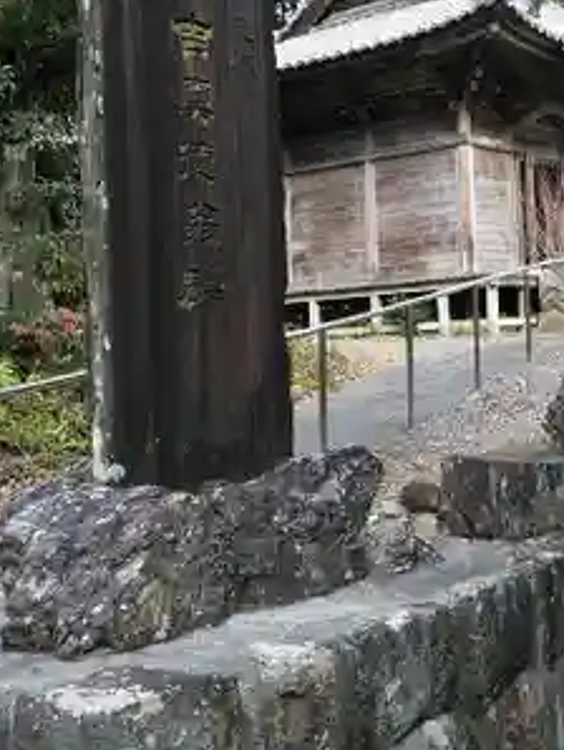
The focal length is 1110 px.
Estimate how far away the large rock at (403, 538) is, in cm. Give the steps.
Opposite edges: (393, 501), (393, 574)
Physical size: about 22.0 cm
Size in pixels = 574 - 501 = 73 px
Depth = focal length * physical size / size in pixels = 1110 * 22.0 / 73 = 334.5 cm
